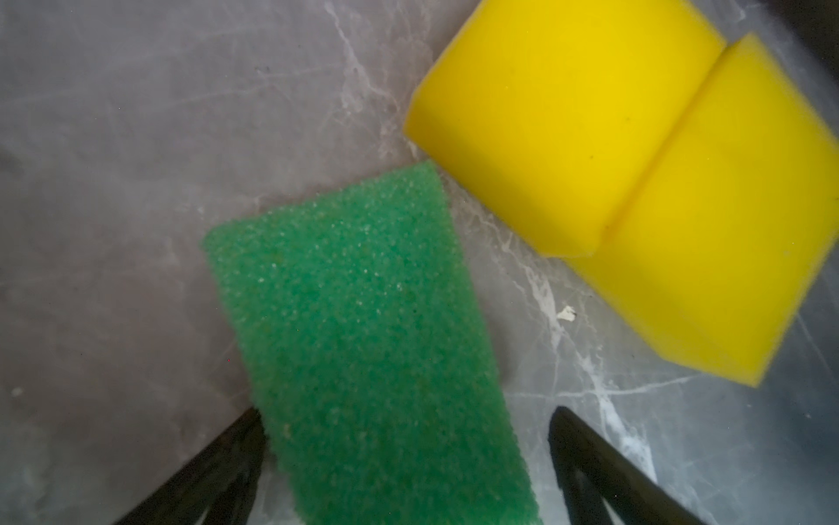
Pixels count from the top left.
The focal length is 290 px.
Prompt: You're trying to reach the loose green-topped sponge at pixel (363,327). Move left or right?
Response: left

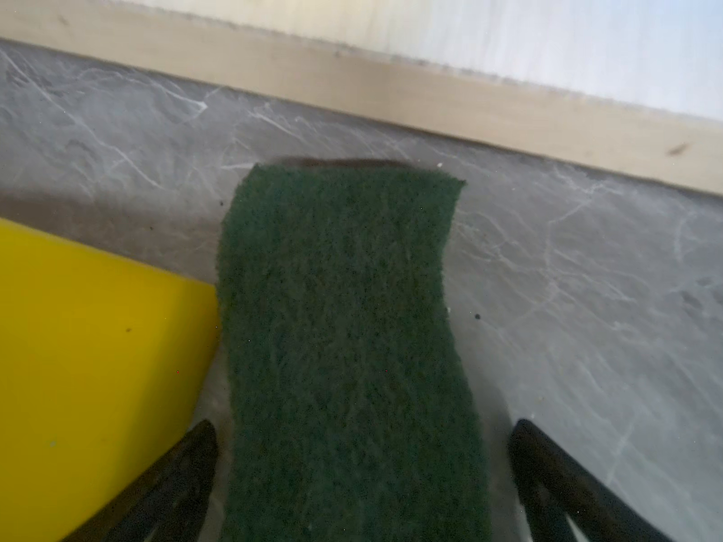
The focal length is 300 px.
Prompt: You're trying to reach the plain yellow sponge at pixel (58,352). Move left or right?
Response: left

